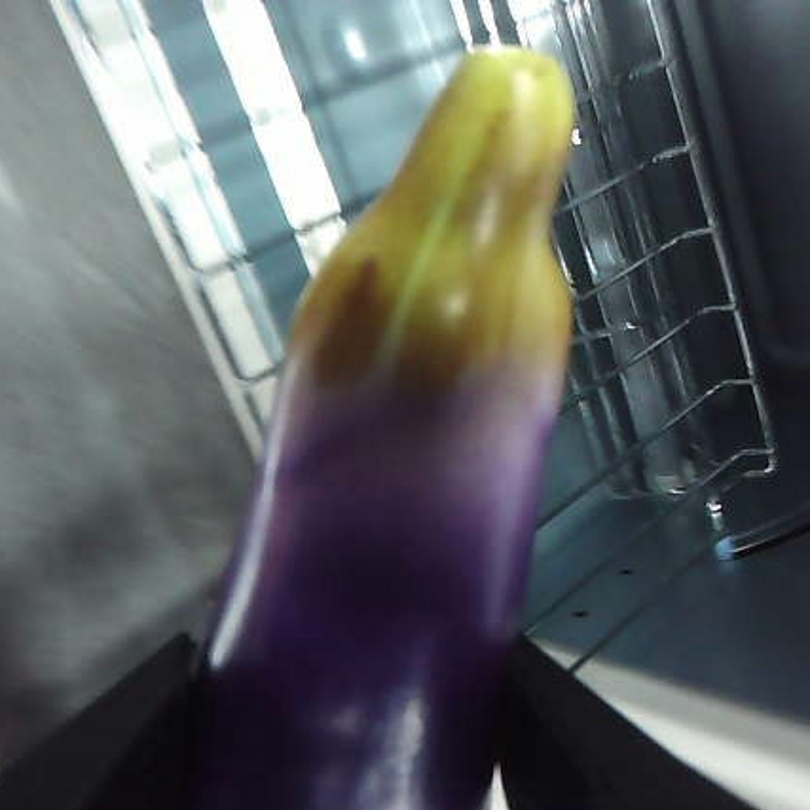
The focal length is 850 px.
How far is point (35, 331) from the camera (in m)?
0.225
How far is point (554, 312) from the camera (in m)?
0.101
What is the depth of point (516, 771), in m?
0.103
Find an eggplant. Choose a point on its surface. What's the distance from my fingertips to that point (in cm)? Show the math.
Where the fingertips would meet: pixel (346, 658), depth ≈ 12.3 cm
Eggplant: pixel (365, 626), depth ≈ 9.4 cm
Forward = object depth − fingertip depth = 9.4 − 12.3 = -2.9 cm
Right of the fingertips ≈ 0.2 cm
Down from the fingertips ≈ -1.0 cm
Distance = √(forward² + right² + down²) = √((-2.9)² + 0.2² + (-1.0)²) = 3.1 cm
